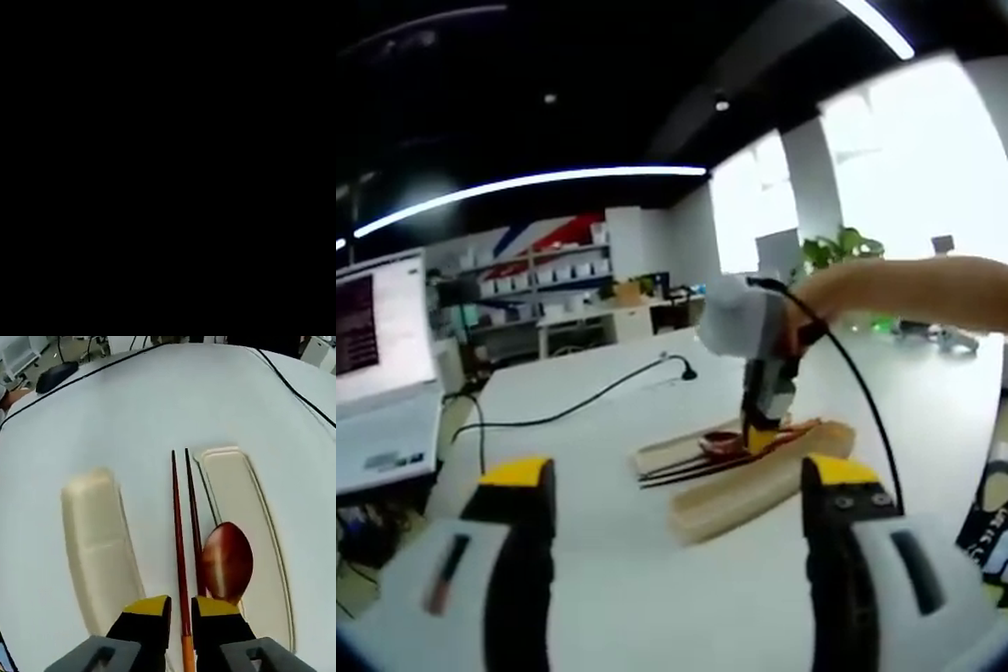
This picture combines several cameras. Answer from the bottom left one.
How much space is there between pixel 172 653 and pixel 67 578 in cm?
11.6

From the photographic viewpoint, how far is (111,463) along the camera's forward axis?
175mm

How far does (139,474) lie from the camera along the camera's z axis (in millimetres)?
169

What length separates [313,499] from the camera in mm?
158

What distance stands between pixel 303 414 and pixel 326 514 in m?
0.18

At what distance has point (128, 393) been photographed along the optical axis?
0.701 ft

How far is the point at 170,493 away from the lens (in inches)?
6.40

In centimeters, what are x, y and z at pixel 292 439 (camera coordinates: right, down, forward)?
(16.4, -9.1, 18.7)

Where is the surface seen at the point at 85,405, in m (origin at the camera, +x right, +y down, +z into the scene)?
(-0.120, -0.142, 0.210)

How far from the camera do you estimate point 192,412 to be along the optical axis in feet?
0.65

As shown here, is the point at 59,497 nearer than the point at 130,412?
Yes

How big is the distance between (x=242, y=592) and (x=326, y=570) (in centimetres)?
12.1

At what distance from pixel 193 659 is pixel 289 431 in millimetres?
290

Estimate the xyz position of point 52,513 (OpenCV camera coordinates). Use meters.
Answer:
(-0.121, 0.008, 0.159)

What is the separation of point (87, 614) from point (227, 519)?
0.15m

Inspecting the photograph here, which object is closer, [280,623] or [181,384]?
[280,623]

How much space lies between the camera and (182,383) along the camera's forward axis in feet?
0.72

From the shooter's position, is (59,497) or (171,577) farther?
(59,497)

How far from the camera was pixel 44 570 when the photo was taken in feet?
0.46

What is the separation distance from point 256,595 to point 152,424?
205 mm

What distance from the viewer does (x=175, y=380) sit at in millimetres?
222
